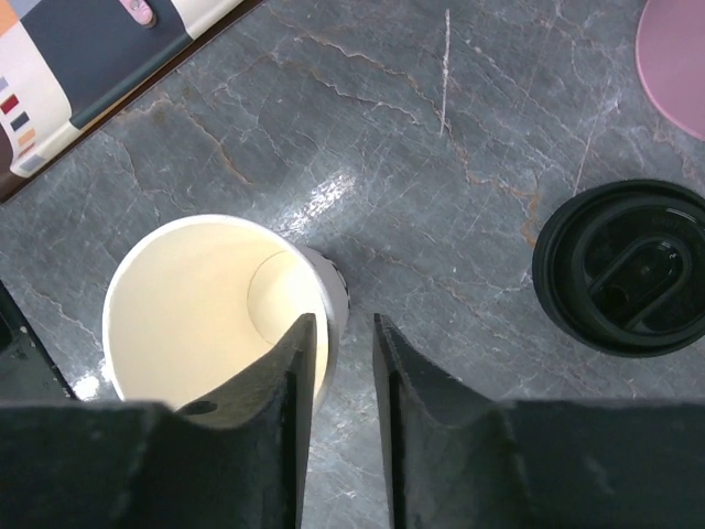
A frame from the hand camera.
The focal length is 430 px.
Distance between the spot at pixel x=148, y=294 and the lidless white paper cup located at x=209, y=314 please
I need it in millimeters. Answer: 43 mm
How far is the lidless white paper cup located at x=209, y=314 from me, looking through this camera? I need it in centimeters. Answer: 20.6 cm
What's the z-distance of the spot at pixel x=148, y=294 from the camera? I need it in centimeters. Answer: 16.7 cm
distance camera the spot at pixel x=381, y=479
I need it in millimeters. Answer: 256 mm
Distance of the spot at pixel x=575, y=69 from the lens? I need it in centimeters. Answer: 22.8 cm
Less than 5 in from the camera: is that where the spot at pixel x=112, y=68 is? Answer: nope
